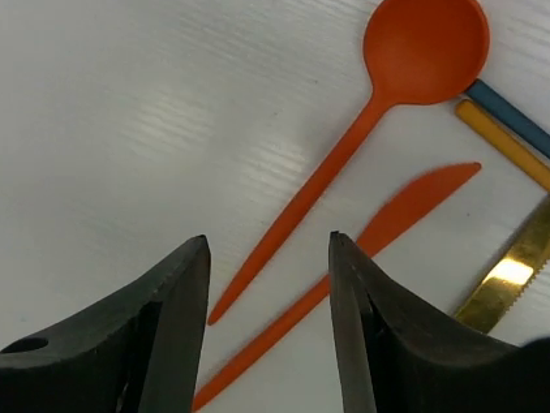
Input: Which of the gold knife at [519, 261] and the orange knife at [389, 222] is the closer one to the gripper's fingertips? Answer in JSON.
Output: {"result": "orange knife"}
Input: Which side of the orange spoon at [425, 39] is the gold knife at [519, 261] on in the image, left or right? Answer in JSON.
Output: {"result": "right"}
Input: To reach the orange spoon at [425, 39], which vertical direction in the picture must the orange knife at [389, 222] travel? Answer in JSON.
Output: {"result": "up"}
